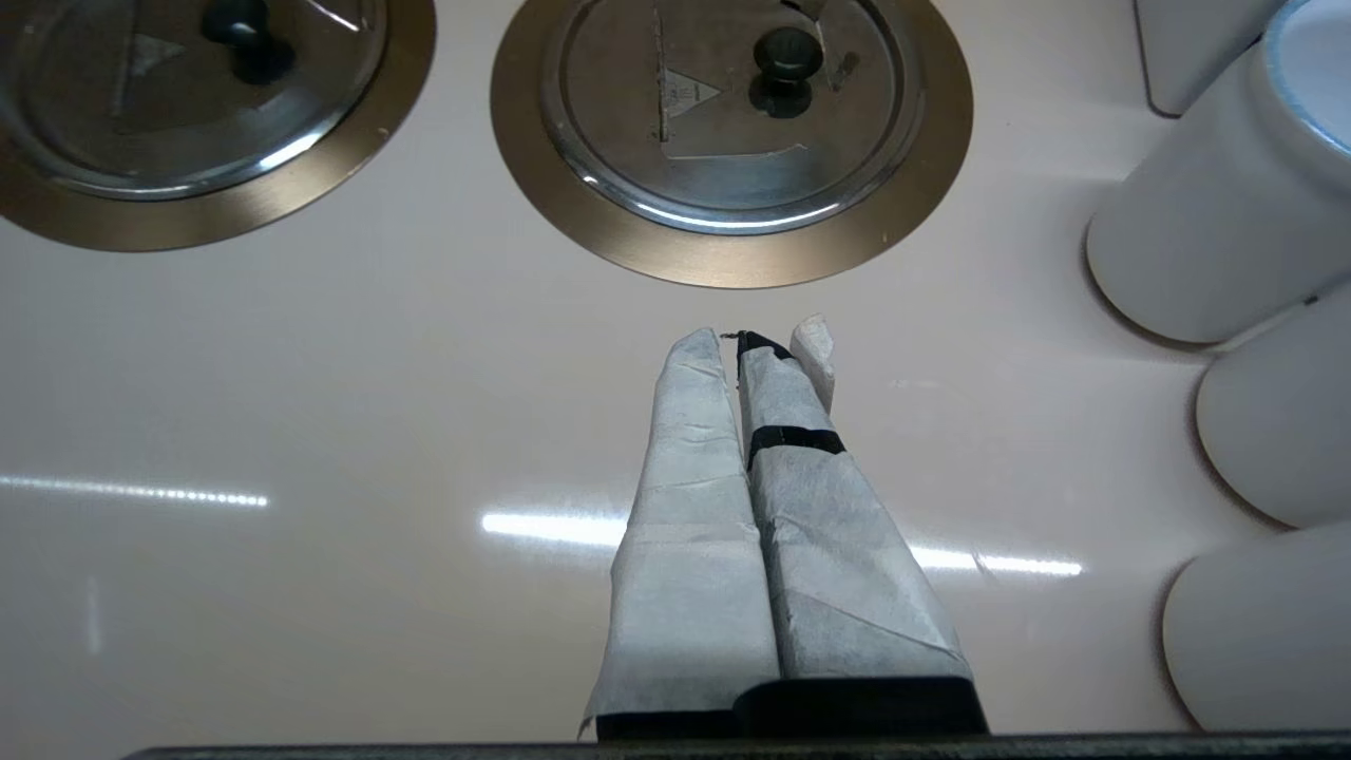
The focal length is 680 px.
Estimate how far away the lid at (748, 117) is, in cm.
40.2
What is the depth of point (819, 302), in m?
0.363
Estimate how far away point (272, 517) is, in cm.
31.3
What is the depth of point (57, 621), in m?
0.294
